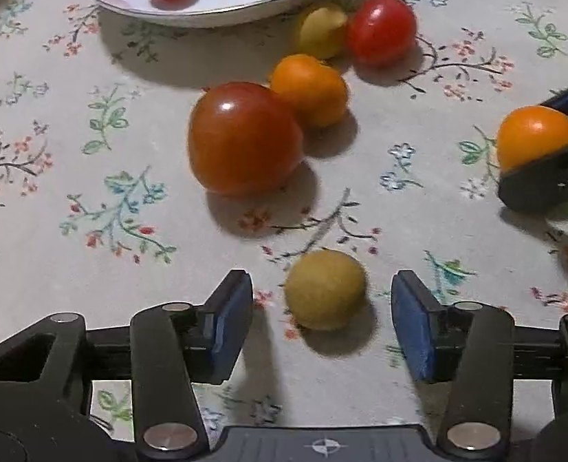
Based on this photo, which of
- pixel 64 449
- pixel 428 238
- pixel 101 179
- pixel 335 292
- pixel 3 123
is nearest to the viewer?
pixel 64 449

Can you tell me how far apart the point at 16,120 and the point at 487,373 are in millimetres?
243

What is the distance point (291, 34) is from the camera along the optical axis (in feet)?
0.778

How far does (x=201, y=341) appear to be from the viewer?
0.104 m

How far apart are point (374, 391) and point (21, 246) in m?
0.148

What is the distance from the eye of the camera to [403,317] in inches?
5.31

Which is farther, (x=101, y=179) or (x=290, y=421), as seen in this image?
(x=101, y=179)

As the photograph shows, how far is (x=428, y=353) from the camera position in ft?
0.352

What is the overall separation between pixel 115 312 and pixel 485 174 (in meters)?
0.146

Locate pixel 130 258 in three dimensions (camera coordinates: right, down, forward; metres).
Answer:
(-0.057, 0.011, 0.187)

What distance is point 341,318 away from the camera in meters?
0.153

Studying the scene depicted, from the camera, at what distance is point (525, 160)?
0.161 meters

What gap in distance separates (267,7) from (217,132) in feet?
0.243

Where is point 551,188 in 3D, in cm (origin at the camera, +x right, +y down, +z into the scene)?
(8.7, -1.2, 15.2)

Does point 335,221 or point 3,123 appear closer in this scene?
point 335,221

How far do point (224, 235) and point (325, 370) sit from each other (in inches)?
2.44

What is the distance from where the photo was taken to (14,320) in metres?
0.179

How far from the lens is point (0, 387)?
6.9 cm

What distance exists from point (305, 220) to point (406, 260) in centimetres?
3.9

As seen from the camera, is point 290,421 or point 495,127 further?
point 495,127

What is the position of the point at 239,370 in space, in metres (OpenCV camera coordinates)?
(-0.015, 0.045, 0.162)

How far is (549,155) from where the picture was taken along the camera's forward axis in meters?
0.147

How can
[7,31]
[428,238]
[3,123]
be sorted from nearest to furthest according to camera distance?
[428,238] < [3,123] < [7,31]
